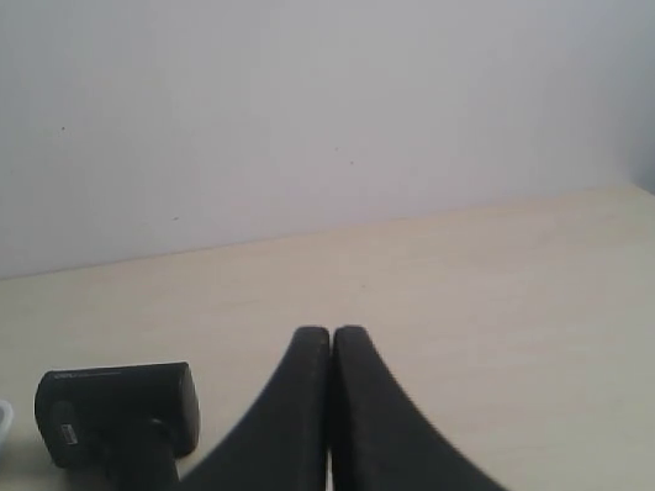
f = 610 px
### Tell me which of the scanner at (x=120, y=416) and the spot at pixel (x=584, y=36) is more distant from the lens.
the spot at pixel (x=584, y=36)

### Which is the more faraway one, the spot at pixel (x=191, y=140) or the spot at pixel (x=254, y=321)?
the spot at pixel (x=191, y=140)

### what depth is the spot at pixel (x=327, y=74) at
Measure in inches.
26.9 inches

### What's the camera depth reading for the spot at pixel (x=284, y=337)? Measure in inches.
22.3 inches

